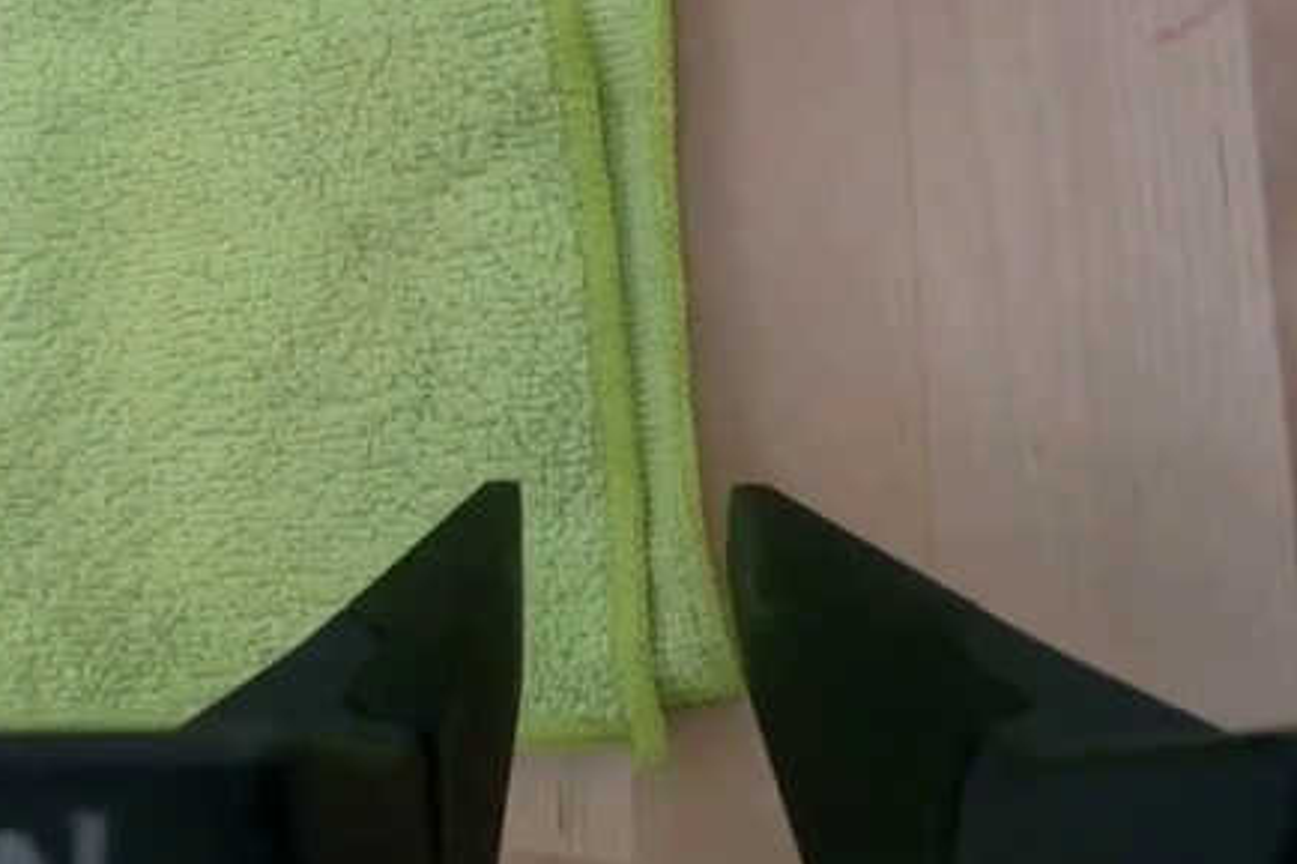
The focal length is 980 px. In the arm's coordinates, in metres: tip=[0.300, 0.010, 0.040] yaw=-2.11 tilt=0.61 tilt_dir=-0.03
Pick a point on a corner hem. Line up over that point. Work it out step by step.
Corner hem: at (641, 701)
Spot straight below the gripper: (701, 551)
Error right in the picture ≈ -0.010 m
Error up in the picture ≈ -0.024 m
Picture right, in the arm's axes = (cos(yaw), sin(yaw)) = (cos(-2.11), sin(-2.11)) = (-0.513, -0.858)
Picture up, in the arm's axes = (-sin(yaw), cos(yaw)) = (0.858, -0.513)
Move = error right * picture right + error up * picture up = -0.010 * (-0.513, -0.858) + (-0.024) * (0.858, -0.513) = (-0.015, 0.021) m
New position = tip + move = (0.300, 0.010) + (-0.015, 0.021) = (0.285, 0.031) m
Length of the move = sqrt((-0.015)^2 + 0.021^2) = 0.026 m
Lined up before the move (within 0.02 m)? 0.026 >= 0.02, so no
